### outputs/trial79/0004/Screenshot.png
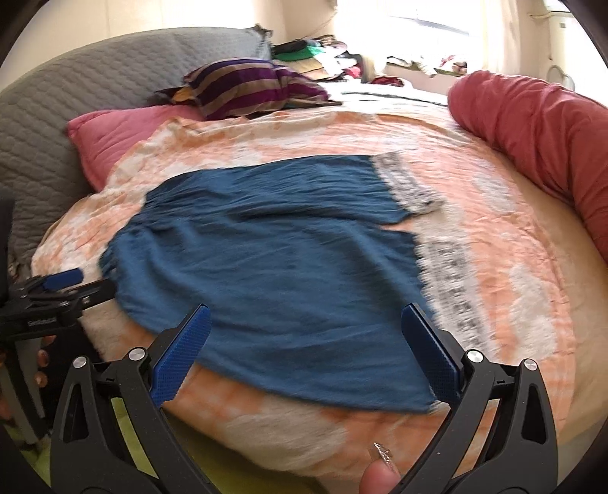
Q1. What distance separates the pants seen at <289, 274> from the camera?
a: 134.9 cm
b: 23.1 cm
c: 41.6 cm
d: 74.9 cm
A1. b

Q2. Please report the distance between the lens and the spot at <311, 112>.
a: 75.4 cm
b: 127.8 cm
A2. a

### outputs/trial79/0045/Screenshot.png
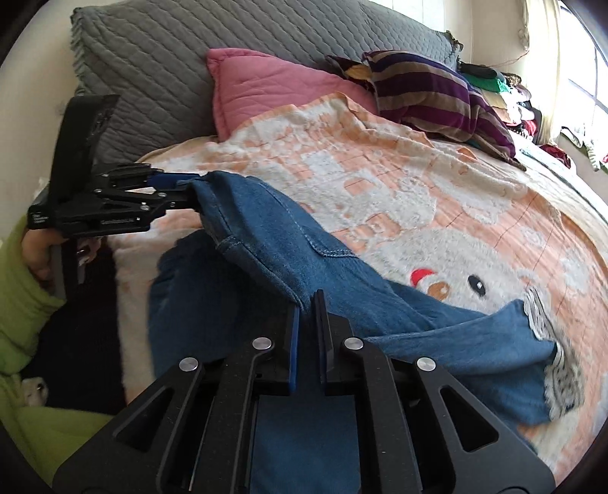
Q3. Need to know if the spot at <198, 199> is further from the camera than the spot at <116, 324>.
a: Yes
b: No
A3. b

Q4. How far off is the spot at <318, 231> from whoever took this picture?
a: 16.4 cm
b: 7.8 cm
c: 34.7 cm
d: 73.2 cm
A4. a

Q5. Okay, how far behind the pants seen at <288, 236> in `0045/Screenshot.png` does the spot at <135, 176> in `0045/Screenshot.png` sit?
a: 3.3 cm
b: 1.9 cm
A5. a

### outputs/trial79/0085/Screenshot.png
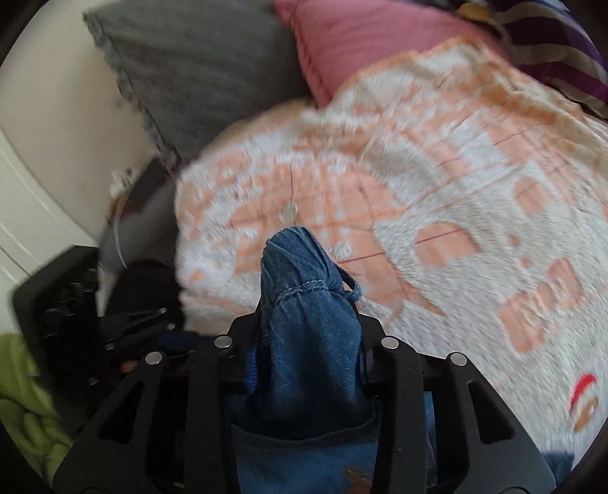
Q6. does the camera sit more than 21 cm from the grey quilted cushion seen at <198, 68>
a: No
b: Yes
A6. b

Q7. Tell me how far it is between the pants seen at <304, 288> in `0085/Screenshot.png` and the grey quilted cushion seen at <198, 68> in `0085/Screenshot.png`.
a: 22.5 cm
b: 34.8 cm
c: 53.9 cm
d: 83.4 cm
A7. c

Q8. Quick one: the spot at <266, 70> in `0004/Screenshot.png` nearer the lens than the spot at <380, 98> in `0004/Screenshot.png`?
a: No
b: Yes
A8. b

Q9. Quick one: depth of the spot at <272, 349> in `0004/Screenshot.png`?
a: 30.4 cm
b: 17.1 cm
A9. b

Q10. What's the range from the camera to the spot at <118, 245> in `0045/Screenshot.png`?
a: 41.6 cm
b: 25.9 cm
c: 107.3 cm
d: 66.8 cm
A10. b

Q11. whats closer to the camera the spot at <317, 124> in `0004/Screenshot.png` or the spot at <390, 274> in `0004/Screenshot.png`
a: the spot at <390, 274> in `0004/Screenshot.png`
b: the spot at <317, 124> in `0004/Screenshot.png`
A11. a

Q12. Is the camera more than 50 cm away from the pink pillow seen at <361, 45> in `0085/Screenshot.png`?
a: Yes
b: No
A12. b

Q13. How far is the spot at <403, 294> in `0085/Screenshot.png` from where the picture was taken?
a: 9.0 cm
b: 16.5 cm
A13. b

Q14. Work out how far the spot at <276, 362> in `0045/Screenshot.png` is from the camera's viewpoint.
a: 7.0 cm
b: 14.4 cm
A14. a

